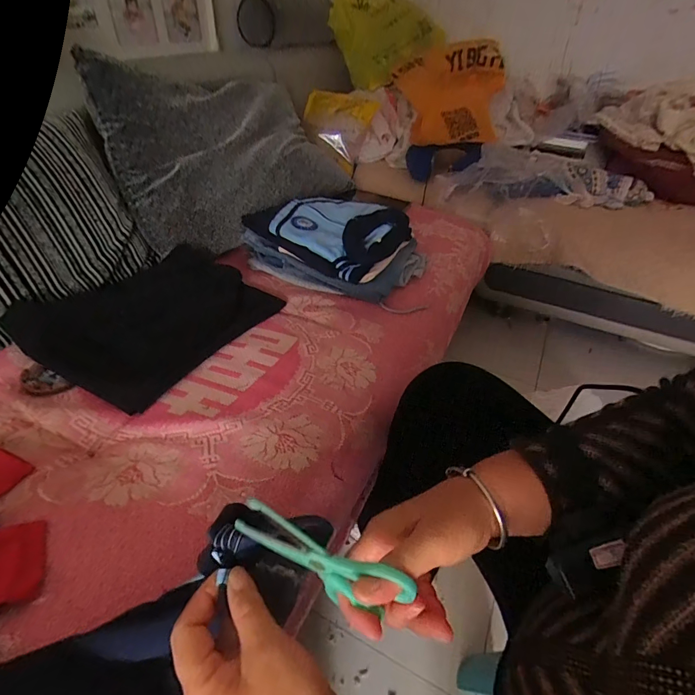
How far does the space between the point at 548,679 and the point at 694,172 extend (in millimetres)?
1598

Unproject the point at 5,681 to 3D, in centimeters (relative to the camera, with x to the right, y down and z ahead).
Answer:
(-23.8, 23.2, 27.7)

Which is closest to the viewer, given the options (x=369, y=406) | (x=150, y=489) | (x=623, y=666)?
(x=623, y=666)

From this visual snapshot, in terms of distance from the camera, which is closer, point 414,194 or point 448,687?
point 448,687

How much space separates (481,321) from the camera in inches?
56.36

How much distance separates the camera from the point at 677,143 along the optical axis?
1.268m

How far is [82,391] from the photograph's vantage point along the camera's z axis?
555mm

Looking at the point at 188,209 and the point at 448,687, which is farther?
the point at 188,209

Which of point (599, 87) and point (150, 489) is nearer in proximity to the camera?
point (150, 489)

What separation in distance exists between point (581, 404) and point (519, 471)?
2.959 ft

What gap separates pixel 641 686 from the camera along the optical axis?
0.559 ft

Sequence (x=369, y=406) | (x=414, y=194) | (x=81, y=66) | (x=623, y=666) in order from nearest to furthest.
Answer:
(x=623, y=666) < (x=369, y=406) < (x=81, y=66) < (x=414, y=194)

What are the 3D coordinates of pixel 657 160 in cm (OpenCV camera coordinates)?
(100.6, -60.5, 129.0)

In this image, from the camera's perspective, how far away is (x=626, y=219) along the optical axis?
1.220 m

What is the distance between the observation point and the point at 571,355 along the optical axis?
52.85 inches

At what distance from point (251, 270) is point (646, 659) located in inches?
30.92

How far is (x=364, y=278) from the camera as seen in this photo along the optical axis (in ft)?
2.433

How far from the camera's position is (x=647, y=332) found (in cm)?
125.2

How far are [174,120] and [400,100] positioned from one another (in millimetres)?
851

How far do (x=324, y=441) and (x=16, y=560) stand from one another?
0.327 m

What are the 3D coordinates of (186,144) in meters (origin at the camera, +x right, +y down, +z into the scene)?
(-0.342, -0.430, 0.846)

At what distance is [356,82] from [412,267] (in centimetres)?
110.1

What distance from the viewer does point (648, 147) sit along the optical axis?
132.4cm
